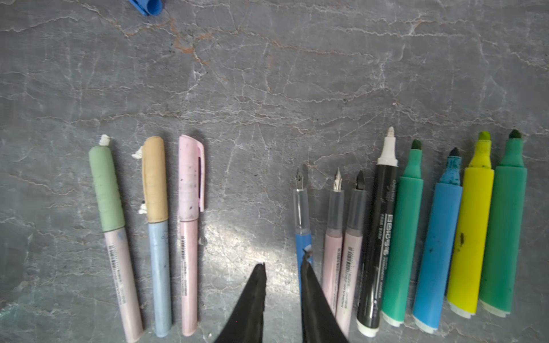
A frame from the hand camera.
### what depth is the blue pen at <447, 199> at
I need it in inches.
Looks like 5.3 inches.

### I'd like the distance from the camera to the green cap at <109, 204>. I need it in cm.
I'd estimate 14.1 centimeters.

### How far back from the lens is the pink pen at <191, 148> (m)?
Somewhere near 0.139 meters.

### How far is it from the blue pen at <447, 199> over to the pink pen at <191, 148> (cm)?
roughly 18.1 centimeters

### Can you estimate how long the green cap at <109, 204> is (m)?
About 0.058 meters.

